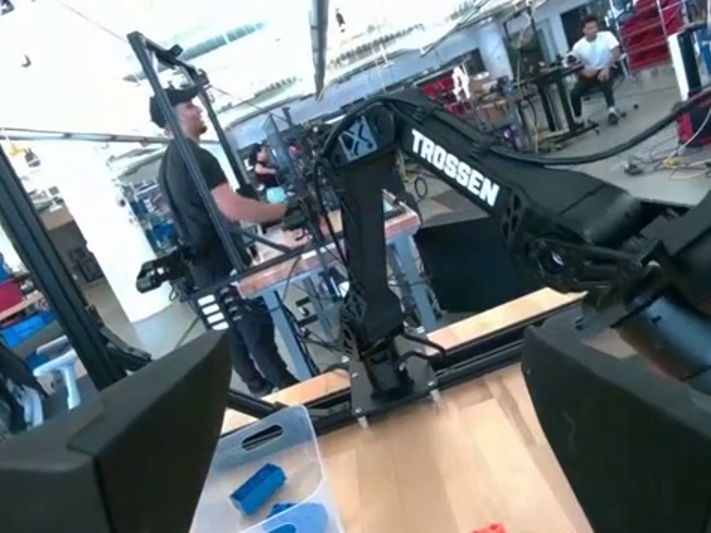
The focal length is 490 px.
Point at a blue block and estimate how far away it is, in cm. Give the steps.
Location: (267, 481)
Edges: (239, 507), (279, 467)
Size in pixels = sqrt((279 - 239)^2 + (507 - 467)^2) = 57 px
Real size ≈ 6.3 cm
Depth = focal length * real size / size in pixels = 490 * 6.3 / 57 = 54.2 cm
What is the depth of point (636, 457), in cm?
7.2
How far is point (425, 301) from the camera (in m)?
2.248
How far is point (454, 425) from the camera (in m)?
0.588
